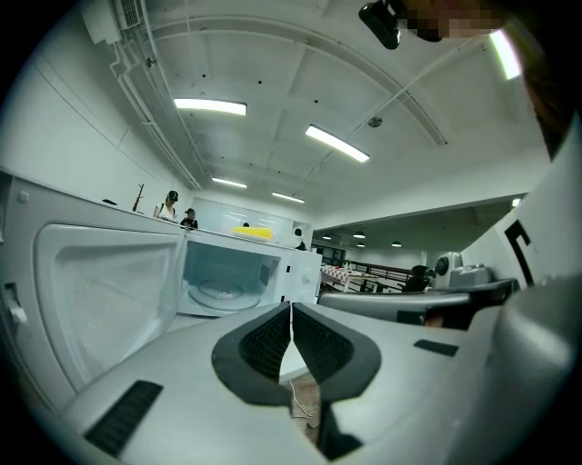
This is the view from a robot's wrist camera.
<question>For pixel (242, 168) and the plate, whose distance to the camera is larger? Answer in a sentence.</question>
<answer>Comparing the plate and pixel (242, 168), the more distant object is pixel (242, 168).</answer>
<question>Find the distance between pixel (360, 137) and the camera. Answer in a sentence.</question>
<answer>Relative to the camera, pixel (360, 137) sits at a depth of 2.2 metres.</answer>
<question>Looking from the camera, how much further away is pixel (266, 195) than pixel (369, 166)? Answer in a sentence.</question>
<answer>Pixel (266, 195) is farther from the camera than pixel (369, 166) by 2.4 metres.</answer>
